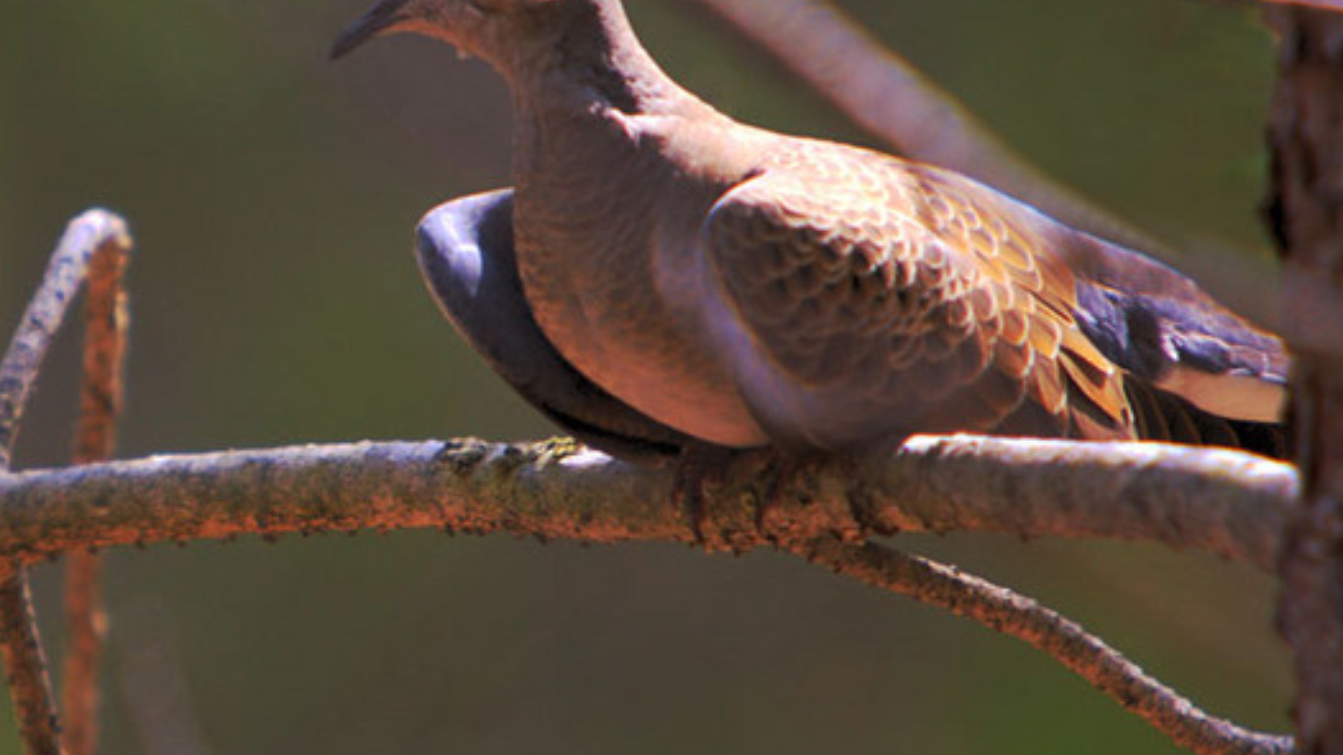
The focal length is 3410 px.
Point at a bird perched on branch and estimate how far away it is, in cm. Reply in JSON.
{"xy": [768, 249], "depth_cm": 75.5}
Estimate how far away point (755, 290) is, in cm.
74.6
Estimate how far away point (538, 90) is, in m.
0.835
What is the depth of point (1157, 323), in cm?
82.0
